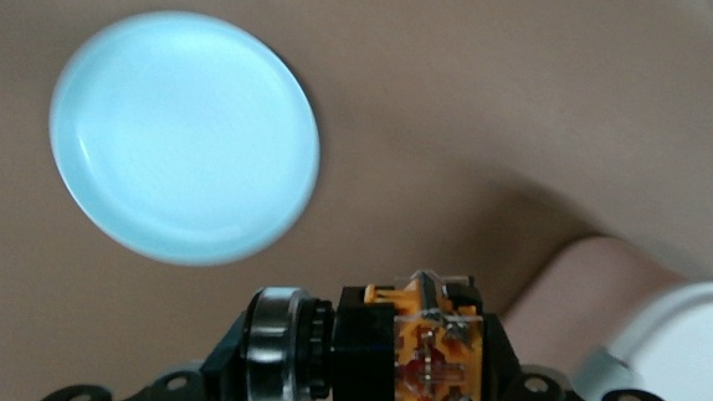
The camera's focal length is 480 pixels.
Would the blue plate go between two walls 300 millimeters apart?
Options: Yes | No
Yes
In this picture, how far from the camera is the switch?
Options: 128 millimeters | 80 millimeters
128 millimeters
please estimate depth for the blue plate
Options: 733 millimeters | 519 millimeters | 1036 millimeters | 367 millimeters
367 millimeters
